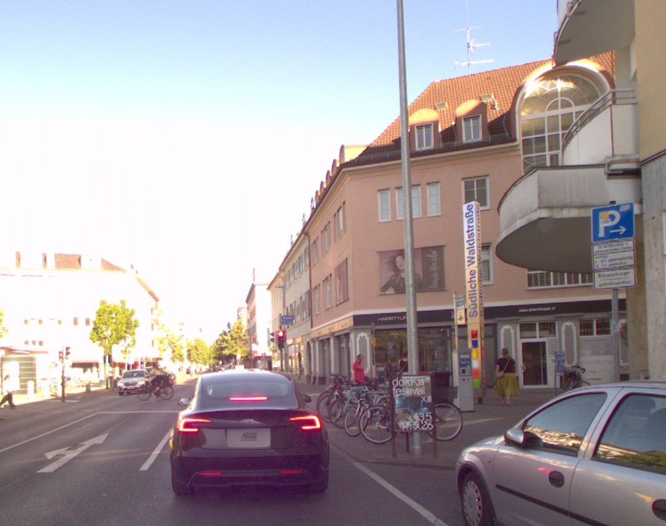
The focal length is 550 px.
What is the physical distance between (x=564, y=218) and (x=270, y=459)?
678 centimetres

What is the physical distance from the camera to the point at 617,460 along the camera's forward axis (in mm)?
3369

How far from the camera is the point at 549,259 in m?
14.2

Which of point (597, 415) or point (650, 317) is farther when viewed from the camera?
point (650, 317)

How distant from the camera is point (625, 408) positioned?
3478mm

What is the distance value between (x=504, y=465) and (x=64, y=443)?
29.9 ft

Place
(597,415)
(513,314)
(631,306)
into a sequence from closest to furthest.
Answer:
(597,415)
(631,306)
(513,314)

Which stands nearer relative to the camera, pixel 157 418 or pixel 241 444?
pixel 241 444

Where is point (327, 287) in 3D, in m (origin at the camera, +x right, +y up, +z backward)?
(-0.63, -1.56, -35.20)

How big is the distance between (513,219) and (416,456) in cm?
478

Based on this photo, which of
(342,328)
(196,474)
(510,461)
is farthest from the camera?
(342,328)

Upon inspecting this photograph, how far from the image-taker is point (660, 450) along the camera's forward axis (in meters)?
3.32

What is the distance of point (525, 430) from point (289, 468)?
2416mm

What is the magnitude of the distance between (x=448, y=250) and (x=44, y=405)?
2065cm

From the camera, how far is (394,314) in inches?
1090

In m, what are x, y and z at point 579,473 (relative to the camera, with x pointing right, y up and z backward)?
(1.45, -1.27, -3.52)

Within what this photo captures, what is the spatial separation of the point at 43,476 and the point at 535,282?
24186mm

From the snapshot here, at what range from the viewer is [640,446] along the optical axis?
128 inches

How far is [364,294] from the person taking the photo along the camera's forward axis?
28.2m

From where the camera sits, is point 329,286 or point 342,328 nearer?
point 342,328

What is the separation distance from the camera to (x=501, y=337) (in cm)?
2689

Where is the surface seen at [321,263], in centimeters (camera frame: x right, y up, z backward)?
(-110, -9, -3684)

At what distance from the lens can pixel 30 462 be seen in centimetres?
799
